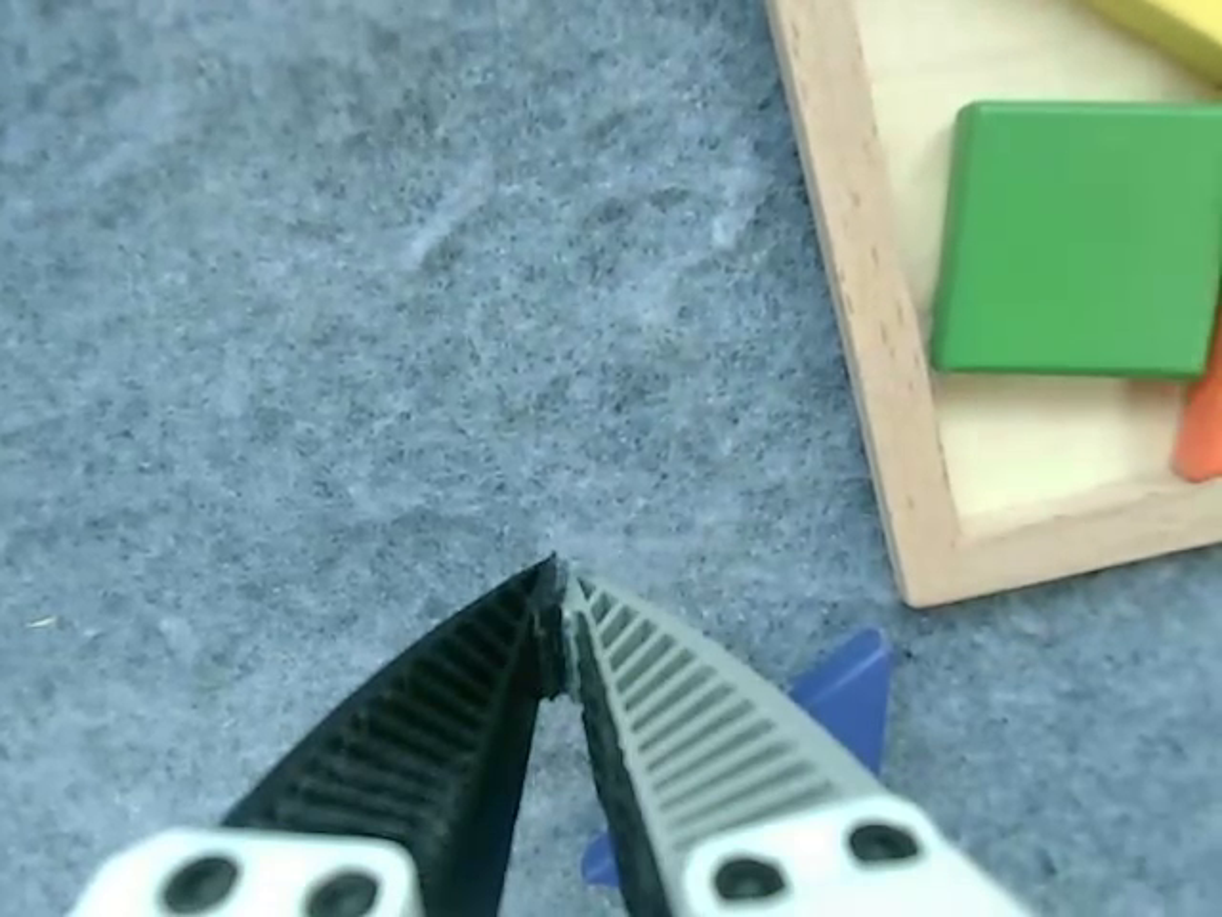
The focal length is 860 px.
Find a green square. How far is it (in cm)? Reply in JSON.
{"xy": [1077, 241], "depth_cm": 11.5}
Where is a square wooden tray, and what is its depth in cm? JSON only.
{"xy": [852, 325], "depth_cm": 12.1}
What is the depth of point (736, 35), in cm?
12.1
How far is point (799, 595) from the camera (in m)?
0.138
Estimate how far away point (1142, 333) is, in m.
0.116
